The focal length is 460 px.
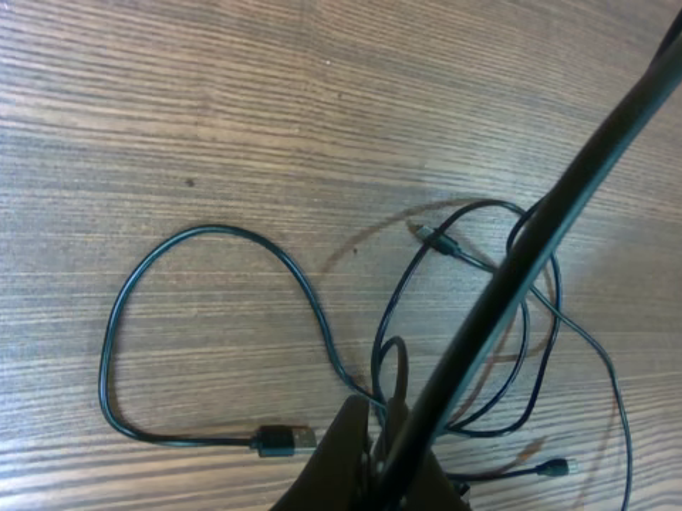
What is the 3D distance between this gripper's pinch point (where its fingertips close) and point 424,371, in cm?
16.7

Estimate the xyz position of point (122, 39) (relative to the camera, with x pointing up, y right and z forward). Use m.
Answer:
(0.080, -0.080, 0.177)

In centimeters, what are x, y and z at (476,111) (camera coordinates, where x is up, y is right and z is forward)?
(7.5, 7.1, 23.6)

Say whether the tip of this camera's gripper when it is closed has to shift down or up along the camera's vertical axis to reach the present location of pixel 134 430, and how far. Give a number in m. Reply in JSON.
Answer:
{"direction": "down", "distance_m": 0.042}

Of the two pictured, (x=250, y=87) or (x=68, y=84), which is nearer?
(x=68, y=84)

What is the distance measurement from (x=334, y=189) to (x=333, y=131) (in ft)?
0.087

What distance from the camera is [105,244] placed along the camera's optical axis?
0.188 m

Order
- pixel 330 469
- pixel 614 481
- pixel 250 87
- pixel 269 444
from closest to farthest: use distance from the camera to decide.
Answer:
pixel 330 469, pixel 250 87, pixel 269 444, pixel 614 481

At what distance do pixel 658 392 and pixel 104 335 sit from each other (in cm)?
38.4

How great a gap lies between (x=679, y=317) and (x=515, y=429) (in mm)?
168

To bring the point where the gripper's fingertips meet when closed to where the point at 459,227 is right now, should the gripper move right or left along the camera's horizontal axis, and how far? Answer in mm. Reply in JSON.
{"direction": "right", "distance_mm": 57}

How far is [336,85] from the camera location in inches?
8.18

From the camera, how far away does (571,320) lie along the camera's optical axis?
0.290 m

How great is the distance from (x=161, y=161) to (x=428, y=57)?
5.18 inches

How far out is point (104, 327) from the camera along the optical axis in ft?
0.636

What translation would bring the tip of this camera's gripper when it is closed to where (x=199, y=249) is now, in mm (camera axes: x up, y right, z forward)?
(37, -67, 106)

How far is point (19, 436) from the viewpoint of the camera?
0.191 metres

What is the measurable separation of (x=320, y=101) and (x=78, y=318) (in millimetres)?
134

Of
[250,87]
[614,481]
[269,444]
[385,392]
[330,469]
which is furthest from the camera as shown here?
[614,481]

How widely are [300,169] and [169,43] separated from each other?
0.070m

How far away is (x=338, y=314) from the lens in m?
0.230

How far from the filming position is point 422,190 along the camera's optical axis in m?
0.233

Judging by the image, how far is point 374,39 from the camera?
210mm

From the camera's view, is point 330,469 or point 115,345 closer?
point 330,469

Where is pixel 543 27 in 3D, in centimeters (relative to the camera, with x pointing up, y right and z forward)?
(12.4, 11.0, 24.0)

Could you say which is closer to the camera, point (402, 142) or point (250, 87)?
point (250, 87)

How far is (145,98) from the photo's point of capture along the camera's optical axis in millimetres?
184
